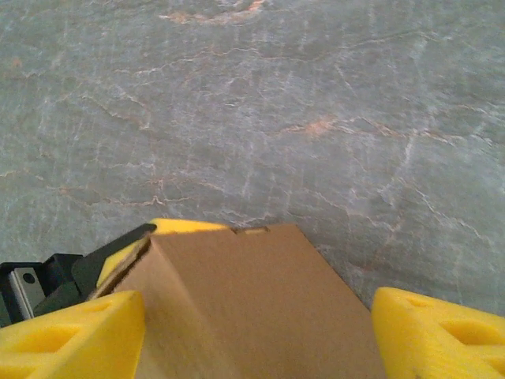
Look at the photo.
> Forward distance along the gripper's pointing direction, fingertips to the cardboard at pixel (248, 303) (centimeters)? Use a full sentence.
The approach depth from the fingertips to the cardboard is about 0.9 cm.
> how much do we shift the wrist sideways to center the fingers on the cardboard
Measure in centimeters. Use a full sentence.
The sideways correction needed to align the end effector with the cardboard is 0.3 cm to the left.
